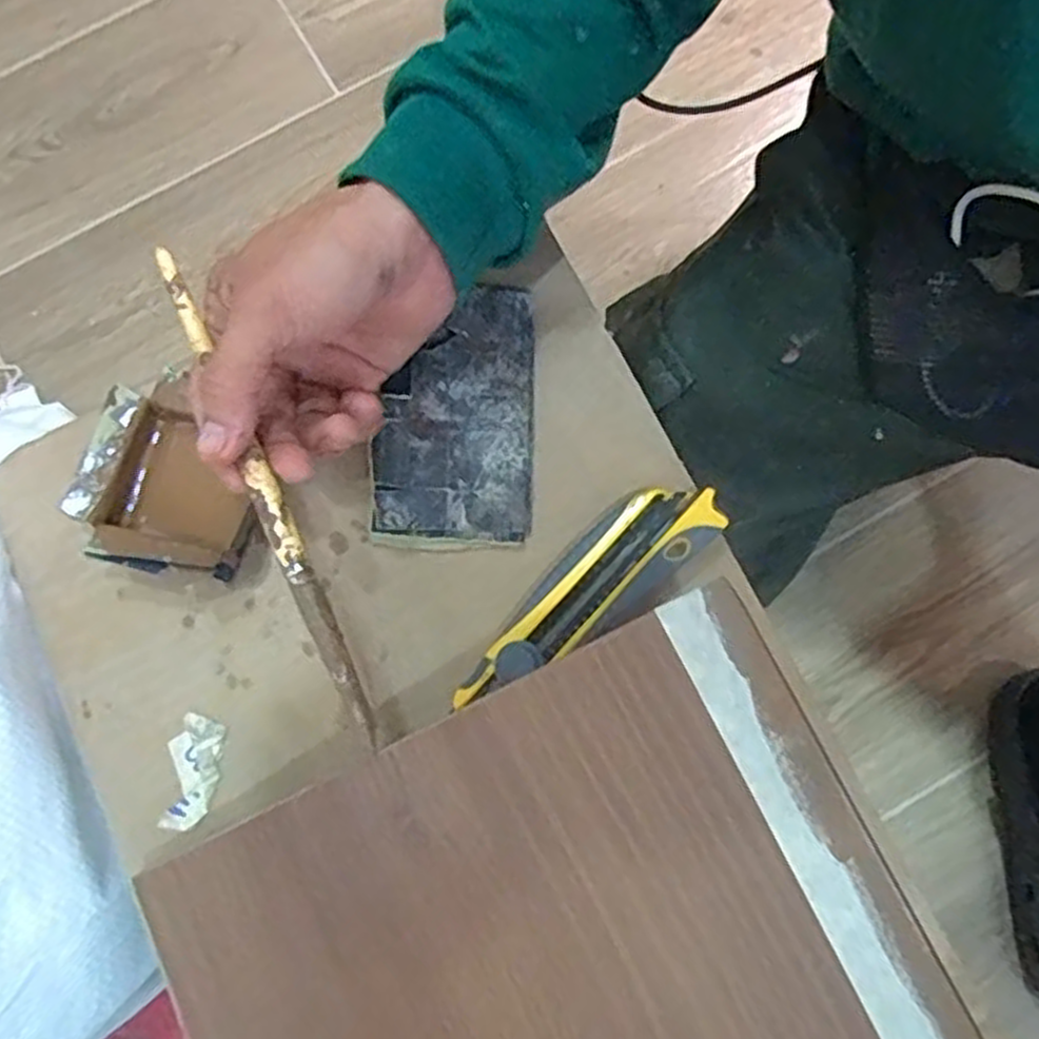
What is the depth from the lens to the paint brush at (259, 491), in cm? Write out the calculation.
Edges: (164, 249), (374, 748)
Physical size across the line of sight ≈ 20.6 cm
Apparent size = √((374 − 164)² + (748 − 249)²) = 541 px
Focal length ≈ 830 px
Distance = focal length × physical size ÷ apparent size = 830 × 20.6 ÷ 541 = 31.6 cm
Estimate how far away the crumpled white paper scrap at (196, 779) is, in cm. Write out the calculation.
Edges: (199, 713), (184, 832)
Physical size across the line of sight ≈ 5.2 cm
Apparent size = √((199 − 184)² + (832 − 713)²) = 120 px
Distance = focal length × physical size ÷ apparent size = 830 × 5.2 ÷ 120 = 36.0 cm
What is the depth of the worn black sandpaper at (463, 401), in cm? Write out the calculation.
Edges: (479, 285), (474, 548)
Physical size across the line of sight ≈ 12.2 cm
Apparent size = √((479 − 474)² + (548 − 285)²) = 263 px
Distance = focal length × physical size ÷ apparent size = 830 × 12.2 ÷ 263 = 38.5 cm
